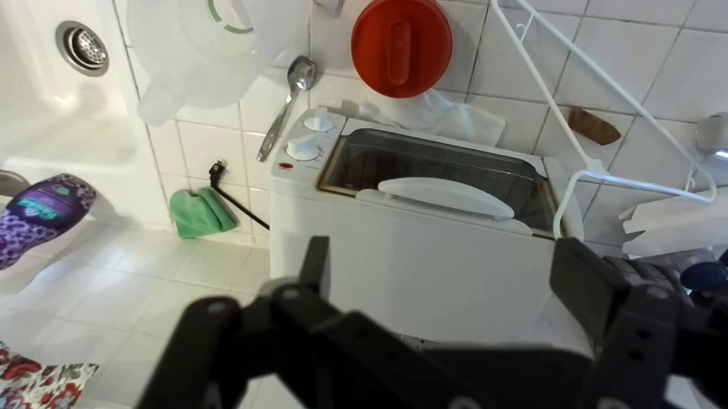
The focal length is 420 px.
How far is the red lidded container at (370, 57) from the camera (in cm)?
49.9
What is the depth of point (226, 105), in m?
0.415
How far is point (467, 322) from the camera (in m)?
0.548
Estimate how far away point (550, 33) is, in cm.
51.1
